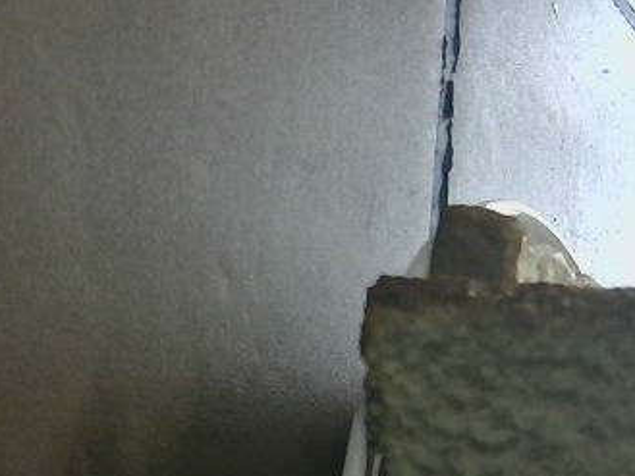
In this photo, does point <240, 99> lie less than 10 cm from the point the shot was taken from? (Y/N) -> N
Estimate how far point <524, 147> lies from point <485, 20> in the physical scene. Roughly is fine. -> ~5 cm
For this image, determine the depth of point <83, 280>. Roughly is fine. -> ~15 cm
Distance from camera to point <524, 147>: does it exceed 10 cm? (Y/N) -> Y
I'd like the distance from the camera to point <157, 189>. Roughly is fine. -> ~17 cm
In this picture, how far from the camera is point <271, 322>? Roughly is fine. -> ~20 cm
